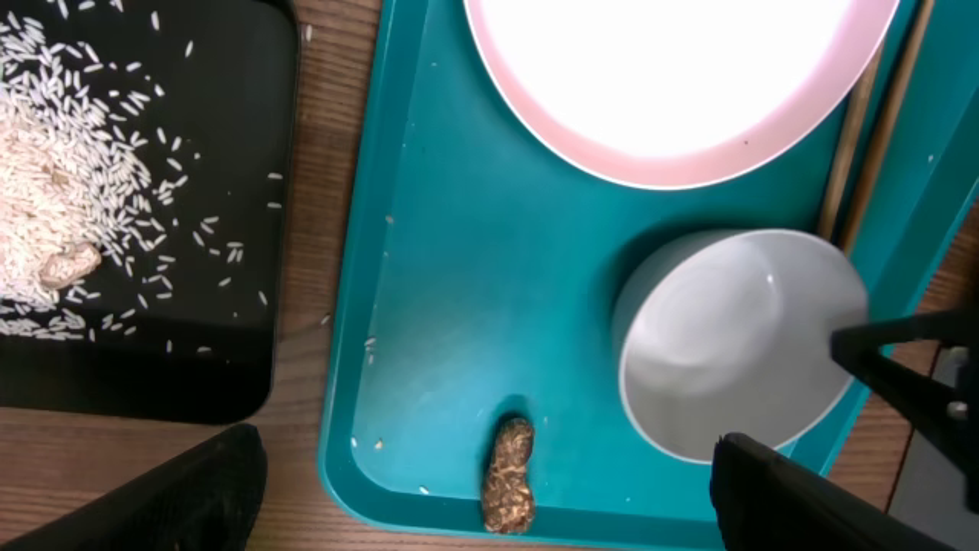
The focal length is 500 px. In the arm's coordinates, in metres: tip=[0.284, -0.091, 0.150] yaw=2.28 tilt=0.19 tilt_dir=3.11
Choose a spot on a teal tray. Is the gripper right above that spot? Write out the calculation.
Teal tray: pixel (497, 242)
Spot straight below the gripper: (448, 246)
Offset right in the image ≈ 0.024 m
Offset up in the image ≈ 0.002 m
Image right, in the arm's axes = (cos(yaw), sin(yaw)) = (cos(2.28), sin(2.28)) = (-0.651, 0.759)
Image up, in the arm's axes = (-sin(yaw), cos(yaw)) = (-0.759, -0.651)
Move = offset right * image right + offset up * image up = 0.024 * (-0.651, 0.759) + 0.002 * (-0.759, -0.651) = (-0.017, 0.017) m
New position = tip + move = (0.284, -0.091) + (-0.017, 0.017) = (0.267, -0.074) m
Length of the move = sqrt((-0.017)^2 + 0.017^2) = 0.024 m
Lined up (within 0.02 m)? 0.024 >= 0.02, so no
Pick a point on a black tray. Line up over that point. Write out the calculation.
Black tray: pixel (225, 107)
Spot straight below the gripper: (448, 246)
Offset right in the image ≈ -0.094 m
Offset up in the image ≈ 0.064 m
Image right, in the arm's axes = (cos(yaw), sin(yaw)) = (cos(2.28), sin(2.28)) = (-0.651, 0.759)
Image up, in the arm's axes = (-sin(yaw), cos(yaw)) = (-0.759, -0.651)
Move = offset right * image right + offset up * image up = -0.094 * (-0.651, 0.759) + 0.064 * (-0.759, -0.651) = (0.013, -0.113) m
New position = tip + move = (0.284, -0.091) + (0.013, -0.113) = (0.297, -0.204) m
Length of the move = sqrt(0.013^2 + (-0.113)^2) = 0.114 m
Already lined up (within 0.02 m)? 0.114 >= 0.02, so no
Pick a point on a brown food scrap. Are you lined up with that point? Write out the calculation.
Brown food scrap: pixel (508, 507)
Spot straight below the gripper: (448, 246)
Offset right in the image ≈ 0.029 m
Offset up in the image ≈ -0.141 m
Image right, in the arm's axes = (cos(yaw), sin(yaw)) = (cos(2.28), sin(2.28)) = (-0.651, 0.759)
Image up, in the arm's axes = (-sin(yaw), cos(yaw)) = (-0.759, -0.651)
Move = offset right * image right + offset up * image up = 0.029 * (-0.651, 0.759) + (-0.141) * (-0.759, -0.651) = (0.088, 0.114) m
New position = tip + move = (0.284, -0.091) + (0.088, 0.114) = (0.372, 0.023) m
Length of the move = sqrt(0.088^2 + 0.114^2) = 0.144 m
Lined up (within 0.02 m)? 0.144 >= 0.02, so no
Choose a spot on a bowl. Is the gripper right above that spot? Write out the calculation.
Bowl: pixel (731, 306)
Spot straight below the gripper: (448, 246)
Offset right in the image ≈ 0.150 m
Offset up in the image ≈ -0.034 m
Image right, in the arm's axes = (cos(yaw), sin(yaw)) = (cos(2.28), sin(2.28)) = (-0.651, 0.759)
Image up, in the arm's axes = (-sin(yaw), cos(yaw)) = (-0.759, -0.651)
Move = offset right * image right + offset up * image up = 0.150 * (-0.651, 0.759) + (-0.034) * (-0.759, -0.651) = (-0.072, 0.136) m
New position = tip + move = (0.284, -0.091) + (-0.072, 0.136) = (0.212, 0.045) m
Length of the move = sqrt((-0.072)^2 + 0.136^2) = 0.154 m
Lined up (within 0.02 m)? 0.154 >= 0.02, so no
